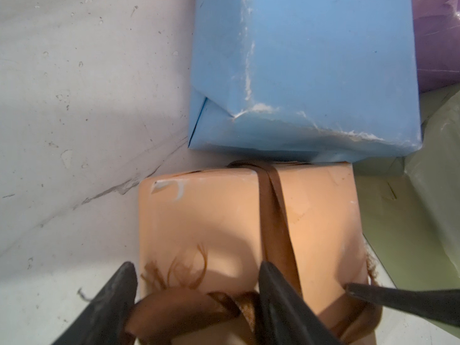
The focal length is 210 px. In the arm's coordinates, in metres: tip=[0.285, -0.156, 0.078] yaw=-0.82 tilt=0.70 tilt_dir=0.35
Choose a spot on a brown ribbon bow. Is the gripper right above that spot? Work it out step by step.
Brown ribbon bow: at (173, 311)
Where the gripper would land: (201, 274)
Gap right in the picture: about -0.015 m
Gap up in the picture: about -0.006 m
Picture right, in the arm's axes = (cos(yaw), sin(yaw)) = (cos(-0.82), sin(-0.82)) = (0.682, -0.731)
Picture up, in the arm's axes = (-sin(yaw), cos(yaw)) = (0.731, 0.682)
Move = gap right * picture right + gap up * picture up = -0.015 * (0.682, -0.731) + (-0.006) * (0.731, 0.682) = (-0.015, 0.007) m
Target = tip + move = (0.285, -0.156) + (-0.015, 0.007) = (0.270, -0.149) m
Length of the move = sqrt((-0.015)^2 + 0.007^2) = 0.017 m
Lined up (within 0.02 m)? 0.017 < 0.02, so yes
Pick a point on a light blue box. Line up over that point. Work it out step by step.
Light blue box: at (304, 88)
Where the gripper would land: (201, 274)
Gap right in the picture: about 0.047 m
Gap up in the picture: about 0.081 m
Picture right, in the arm's axes = (cos(yaw), sin(yaw)) = (cos(-0.82), sin(-0.82)) = (0.682, -0.731)
Picture up, in the arm's axes = (-sin(yaw), cos(yaw)) = (0.731, 0.682)
Move = gap right * picture right + gap up * picture up = 0.047 * (0.682, -0.731) + 0.081 * (0.731, 0.682) = (0.091, 0.021) m
Target = tip + move = (0.285, -0.156) + (0.091, 0.021) = (0.376, -0.135) m
Length of the move = sqrt(0.091^2 + 0.021^2) = 0.093 m
Lined up already (within 0.02 m)? 0.093 >= 0.02, so no
